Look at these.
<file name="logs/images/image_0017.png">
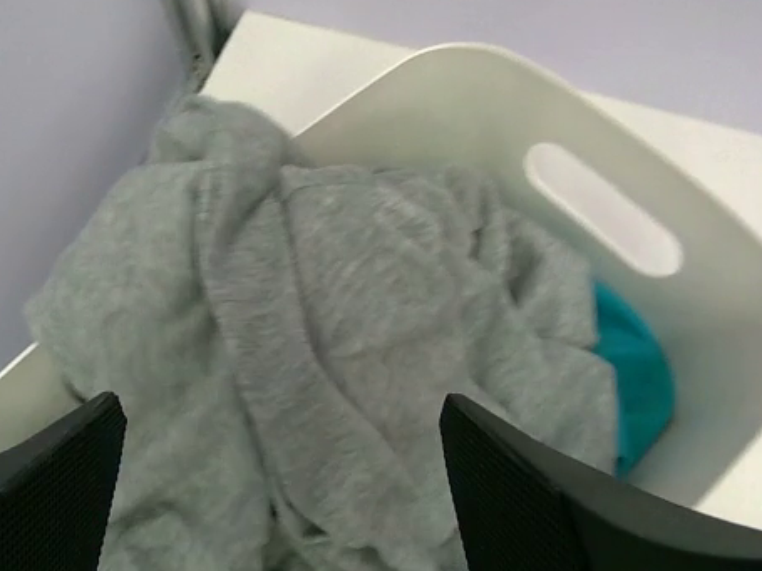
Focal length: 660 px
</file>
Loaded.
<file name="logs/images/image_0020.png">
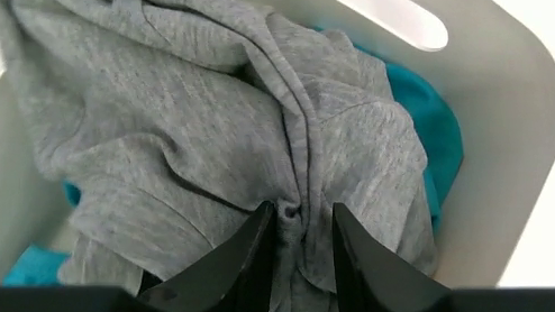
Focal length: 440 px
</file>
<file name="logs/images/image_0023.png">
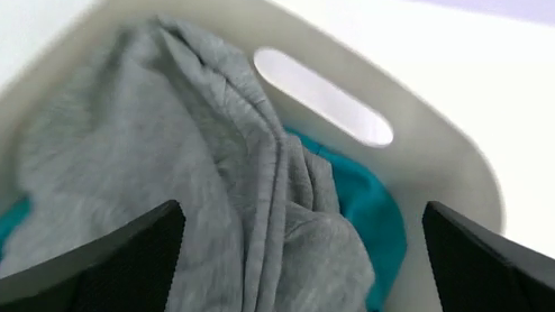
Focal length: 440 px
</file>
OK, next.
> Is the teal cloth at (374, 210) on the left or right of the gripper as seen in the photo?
right
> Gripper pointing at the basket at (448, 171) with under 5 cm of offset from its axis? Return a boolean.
false
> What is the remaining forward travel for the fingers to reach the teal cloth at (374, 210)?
6.5 cm
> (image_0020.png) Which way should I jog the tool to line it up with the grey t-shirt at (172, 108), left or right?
left
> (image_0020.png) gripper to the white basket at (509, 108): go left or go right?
right
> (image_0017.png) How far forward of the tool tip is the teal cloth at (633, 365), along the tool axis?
10.6 cm
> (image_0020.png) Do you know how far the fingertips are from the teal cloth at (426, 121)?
13.3 cm
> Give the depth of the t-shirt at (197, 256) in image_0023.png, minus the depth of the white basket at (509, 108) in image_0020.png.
-4.7 cm
